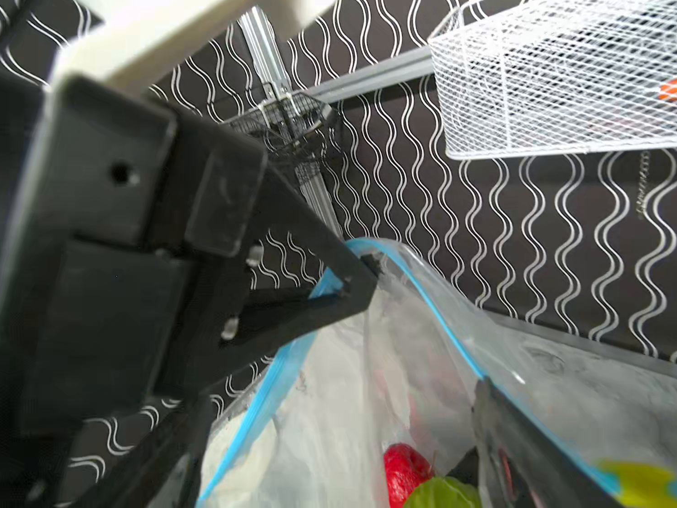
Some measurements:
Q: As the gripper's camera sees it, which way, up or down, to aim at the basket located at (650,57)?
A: Up.
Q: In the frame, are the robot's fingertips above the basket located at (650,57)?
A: No.
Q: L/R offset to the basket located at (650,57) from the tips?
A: Right: 19.6 centimetres.
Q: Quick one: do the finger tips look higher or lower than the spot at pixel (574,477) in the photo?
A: Higher.
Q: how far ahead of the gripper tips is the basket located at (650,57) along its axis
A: Roughly 15.1 centimetres.
